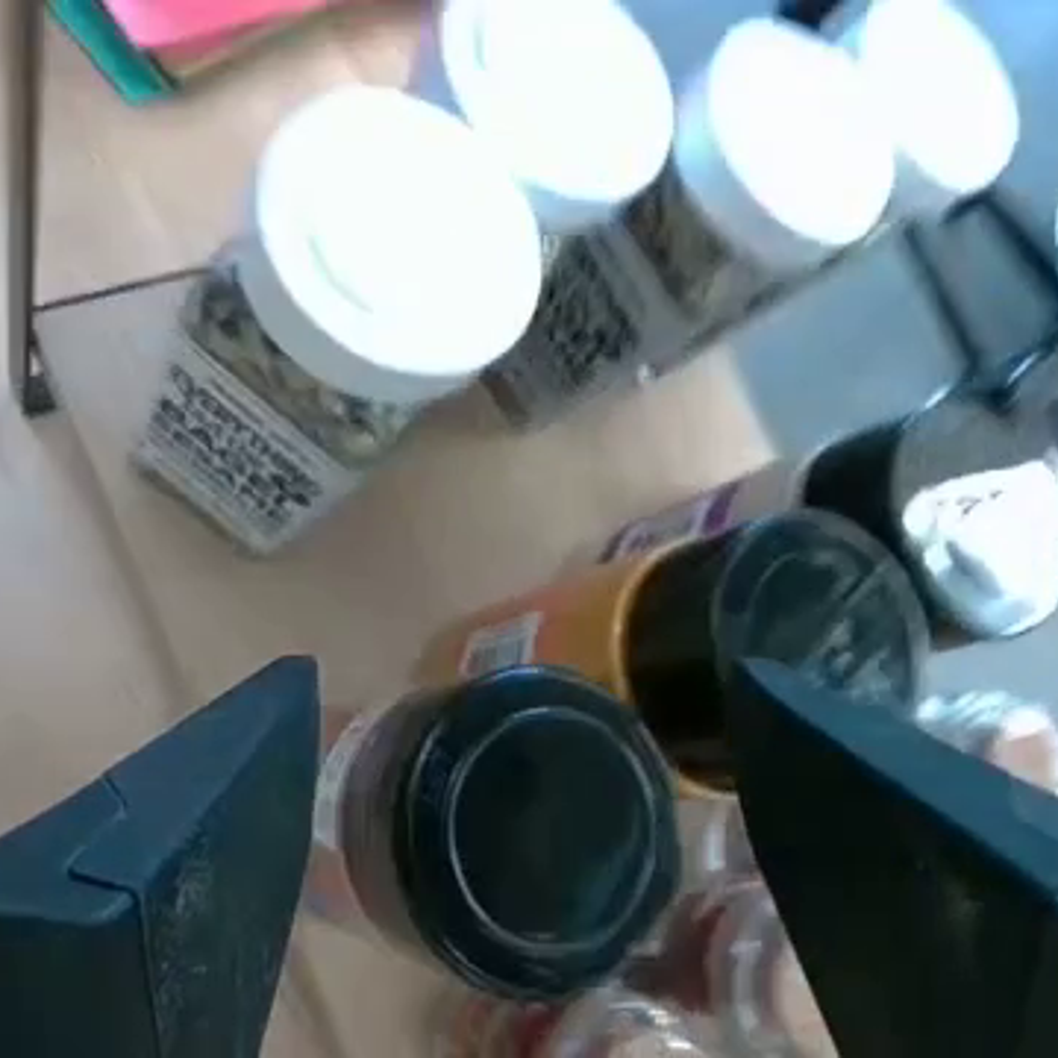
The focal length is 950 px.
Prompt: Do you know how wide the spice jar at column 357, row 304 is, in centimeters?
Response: About 3.6 cm.

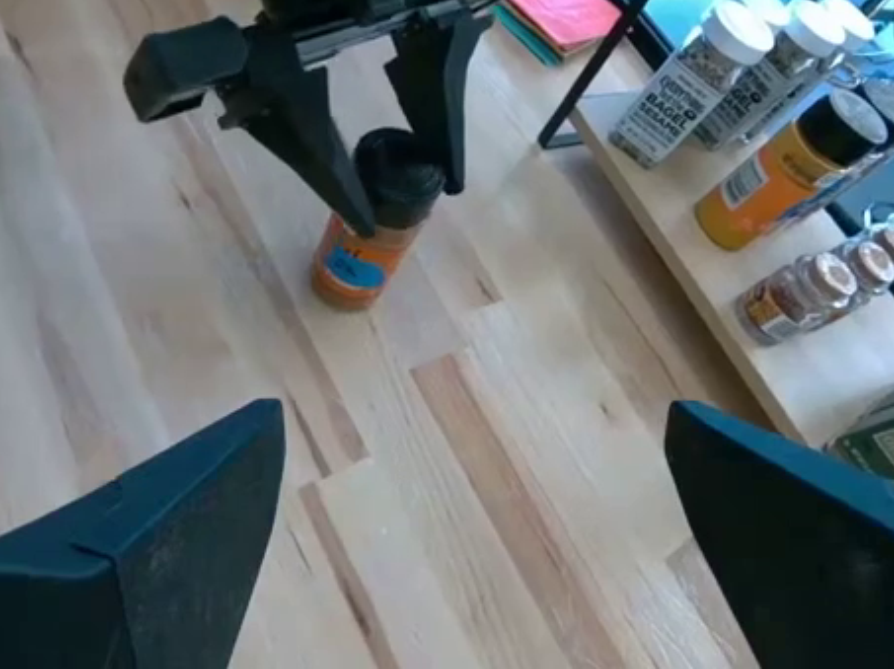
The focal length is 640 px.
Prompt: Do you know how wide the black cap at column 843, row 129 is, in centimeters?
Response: About 4.3 cm.

